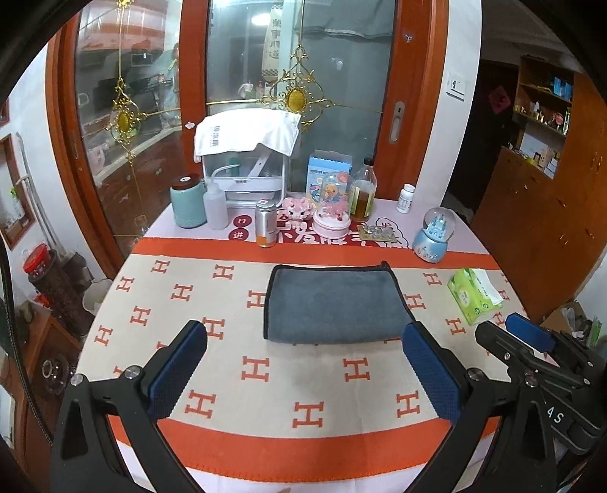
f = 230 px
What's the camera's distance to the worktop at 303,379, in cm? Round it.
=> roughly 35 cm
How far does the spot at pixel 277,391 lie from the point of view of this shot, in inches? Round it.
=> roughly 13 in
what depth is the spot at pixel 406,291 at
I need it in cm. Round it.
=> roughly 51 cm
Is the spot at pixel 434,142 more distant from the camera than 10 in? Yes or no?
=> yes
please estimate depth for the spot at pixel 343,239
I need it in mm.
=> roughly 640 mm
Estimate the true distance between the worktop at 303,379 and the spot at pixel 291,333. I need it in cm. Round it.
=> roughly 8 cm
